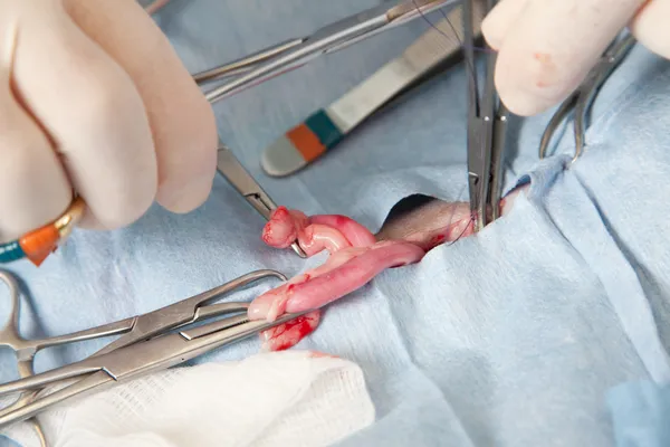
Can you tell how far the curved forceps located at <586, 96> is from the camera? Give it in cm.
29 centimeters

